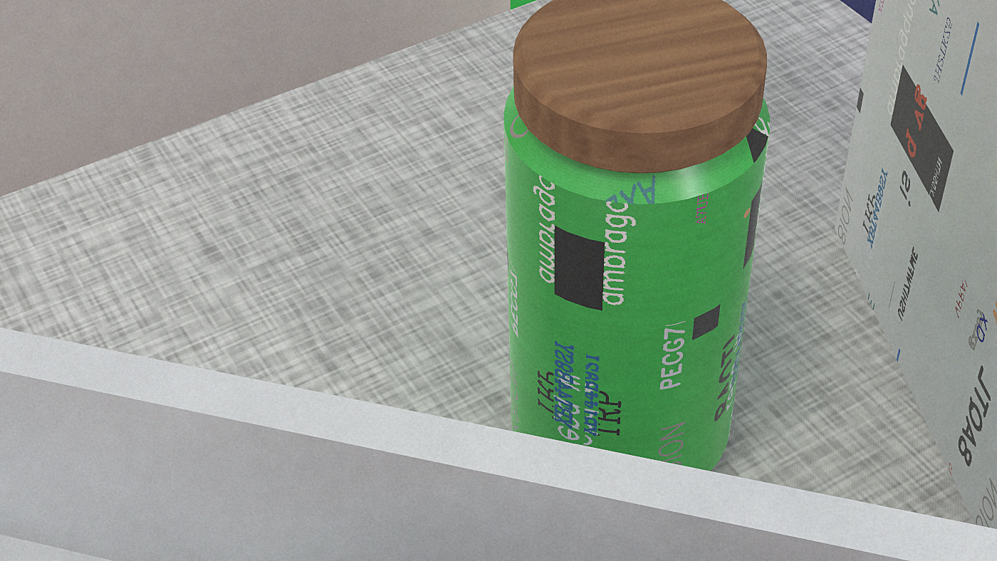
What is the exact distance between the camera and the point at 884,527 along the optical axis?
1.054 feet

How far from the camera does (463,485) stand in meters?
0.34

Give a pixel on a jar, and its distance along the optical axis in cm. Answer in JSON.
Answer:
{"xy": [632, 222], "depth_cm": 33.9}

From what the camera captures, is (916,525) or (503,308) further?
(503,308)

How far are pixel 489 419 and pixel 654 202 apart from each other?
12.7cm

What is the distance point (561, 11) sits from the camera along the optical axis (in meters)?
0.35

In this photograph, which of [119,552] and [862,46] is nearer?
[119,552]

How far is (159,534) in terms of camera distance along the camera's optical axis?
390 millimetres

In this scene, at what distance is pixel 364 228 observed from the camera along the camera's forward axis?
0.50 metres

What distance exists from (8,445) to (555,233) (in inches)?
5.82

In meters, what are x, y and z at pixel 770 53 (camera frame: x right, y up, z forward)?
(0.101, 0.084, 0.564)

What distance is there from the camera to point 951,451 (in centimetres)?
42.1

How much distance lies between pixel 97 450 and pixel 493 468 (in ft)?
0.34

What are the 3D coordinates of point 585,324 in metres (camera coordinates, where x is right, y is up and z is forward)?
(0.021, -0.011, 0.366)

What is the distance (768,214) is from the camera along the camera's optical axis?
1.646ft

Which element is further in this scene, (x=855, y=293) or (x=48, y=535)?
(x=855, y=293)

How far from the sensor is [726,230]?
35.0cm

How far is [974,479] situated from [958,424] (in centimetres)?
1.5
